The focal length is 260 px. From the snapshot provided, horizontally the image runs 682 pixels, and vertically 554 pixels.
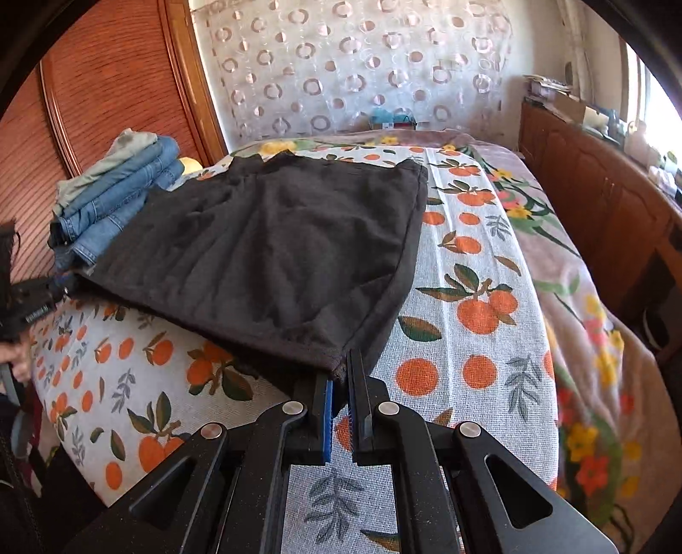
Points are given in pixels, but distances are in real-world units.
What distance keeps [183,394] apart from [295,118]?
83.73 inches

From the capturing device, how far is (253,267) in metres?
0.183

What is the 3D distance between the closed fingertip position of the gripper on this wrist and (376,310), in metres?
0.035

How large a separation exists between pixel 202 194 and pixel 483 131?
6.576 feet

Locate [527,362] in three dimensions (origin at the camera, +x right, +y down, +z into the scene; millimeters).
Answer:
(104, 40, 115)

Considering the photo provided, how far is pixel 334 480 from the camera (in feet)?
0.314

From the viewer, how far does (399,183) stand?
0.239 meters

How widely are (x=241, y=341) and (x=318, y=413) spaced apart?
0.075 meters

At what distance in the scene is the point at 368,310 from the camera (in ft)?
0.472

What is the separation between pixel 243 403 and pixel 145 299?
13.5 cm

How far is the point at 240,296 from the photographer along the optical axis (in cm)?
16.7

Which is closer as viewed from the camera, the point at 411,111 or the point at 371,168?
the point at 371,168

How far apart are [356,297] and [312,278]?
0.111ft

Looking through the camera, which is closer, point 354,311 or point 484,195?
point 354,311

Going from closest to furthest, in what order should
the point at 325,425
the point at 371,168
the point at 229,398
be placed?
the point at 325,425
the point at 229,398
the point at 371,168

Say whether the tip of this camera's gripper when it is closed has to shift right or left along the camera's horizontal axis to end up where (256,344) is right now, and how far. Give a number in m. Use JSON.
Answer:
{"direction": "left", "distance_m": 0.044}

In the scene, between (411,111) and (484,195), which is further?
(411,111)

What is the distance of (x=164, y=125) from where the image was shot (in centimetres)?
81.7

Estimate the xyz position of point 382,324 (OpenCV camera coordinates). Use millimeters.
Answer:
(23, 18, 140)

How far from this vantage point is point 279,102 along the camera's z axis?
5.303 feet

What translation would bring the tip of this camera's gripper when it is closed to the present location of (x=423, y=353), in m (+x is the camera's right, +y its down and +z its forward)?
(0.044, -0.003, 0.003)

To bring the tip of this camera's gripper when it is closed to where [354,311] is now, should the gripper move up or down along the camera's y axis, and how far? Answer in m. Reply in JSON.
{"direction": "up", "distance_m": 0.025}

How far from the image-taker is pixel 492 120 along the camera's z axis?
137.8cm

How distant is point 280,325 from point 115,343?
0.164 m

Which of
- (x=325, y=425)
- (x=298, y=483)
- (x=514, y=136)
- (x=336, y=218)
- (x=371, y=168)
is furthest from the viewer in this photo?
(x=514, y=136)

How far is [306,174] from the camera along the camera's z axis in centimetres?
28.1

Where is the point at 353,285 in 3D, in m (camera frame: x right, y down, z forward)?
(0.008, -0.003, 0.159)
